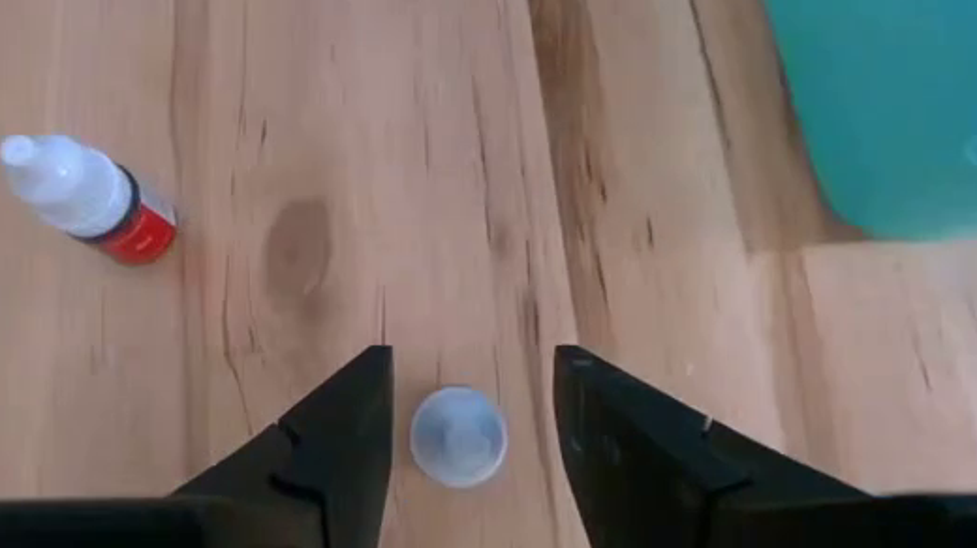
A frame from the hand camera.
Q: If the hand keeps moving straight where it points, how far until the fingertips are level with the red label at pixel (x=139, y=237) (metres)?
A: 0.035
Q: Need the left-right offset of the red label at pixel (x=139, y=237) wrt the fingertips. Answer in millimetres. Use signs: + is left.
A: 74
